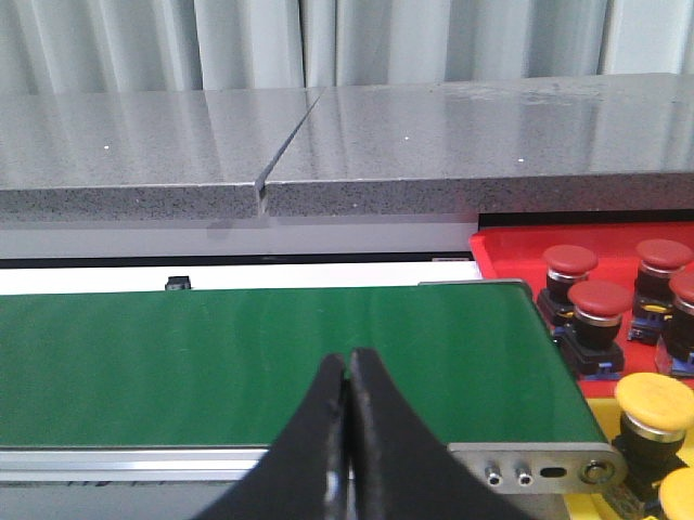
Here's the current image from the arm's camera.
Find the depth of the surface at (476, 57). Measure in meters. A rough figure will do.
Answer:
1.13
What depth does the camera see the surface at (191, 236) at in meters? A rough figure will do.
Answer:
0.57
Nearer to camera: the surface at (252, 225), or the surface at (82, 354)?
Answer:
surface at (82, 354)
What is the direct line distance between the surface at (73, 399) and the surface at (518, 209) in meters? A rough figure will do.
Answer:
0.41
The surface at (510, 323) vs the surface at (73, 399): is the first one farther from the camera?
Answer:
yes
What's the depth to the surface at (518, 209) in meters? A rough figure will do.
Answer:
0.52
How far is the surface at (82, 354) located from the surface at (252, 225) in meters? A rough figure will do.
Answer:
0.26
